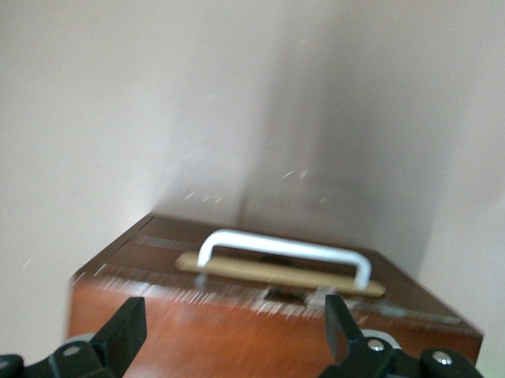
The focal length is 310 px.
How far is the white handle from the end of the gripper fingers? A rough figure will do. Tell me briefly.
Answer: Roughly 0.12 meters.
